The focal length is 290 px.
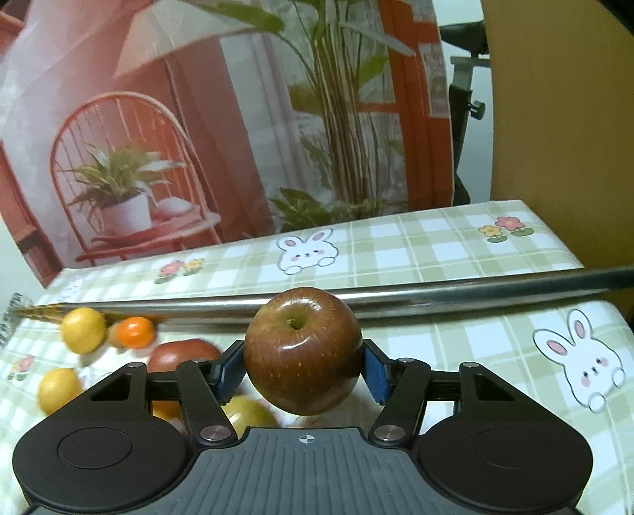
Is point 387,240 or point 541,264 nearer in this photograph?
point 541,264

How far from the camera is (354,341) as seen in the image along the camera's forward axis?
0.125 metres

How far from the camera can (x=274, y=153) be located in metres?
0.522

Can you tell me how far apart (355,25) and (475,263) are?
1.407ft

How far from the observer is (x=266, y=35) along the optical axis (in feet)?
1.234

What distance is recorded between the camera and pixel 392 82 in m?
0.424

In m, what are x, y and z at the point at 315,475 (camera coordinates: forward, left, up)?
(0.047, -0.002, -0.036)

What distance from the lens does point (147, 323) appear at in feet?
0.920

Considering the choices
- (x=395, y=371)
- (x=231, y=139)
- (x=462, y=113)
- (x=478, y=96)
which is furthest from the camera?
(x=462, y=113)

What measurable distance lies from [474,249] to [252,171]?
1.384 feet

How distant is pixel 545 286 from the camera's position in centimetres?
19.8

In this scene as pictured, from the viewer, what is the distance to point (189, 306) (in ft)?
0.922

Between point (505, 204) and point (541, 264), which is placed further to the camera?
point (505, 204)

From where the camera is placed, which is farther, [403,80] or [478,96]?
[478,96]

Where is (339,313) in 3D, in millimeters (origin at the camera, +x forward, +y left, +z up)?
(128, -16, -15)

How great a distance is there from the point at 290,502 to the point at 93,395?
0.061m

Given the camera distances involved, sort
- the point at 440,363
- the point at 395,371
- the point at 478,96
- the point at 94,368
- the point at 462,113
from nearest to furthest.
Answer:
the point at 395,371, the point at 440,363, the point at 94,368, the point at 478,96, the point at 462,113

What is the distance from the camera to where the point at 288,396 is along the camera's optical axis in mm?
118

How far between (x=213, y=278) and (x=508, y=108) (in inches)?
18.25

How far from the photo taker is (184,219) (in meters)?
0.609

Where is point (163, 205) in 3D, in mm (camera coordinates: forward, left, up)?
(584, 303, 162)

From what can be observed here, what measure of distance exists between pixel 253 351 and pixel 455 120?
0.817 metres

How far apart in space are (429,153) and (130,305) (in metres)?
0.550
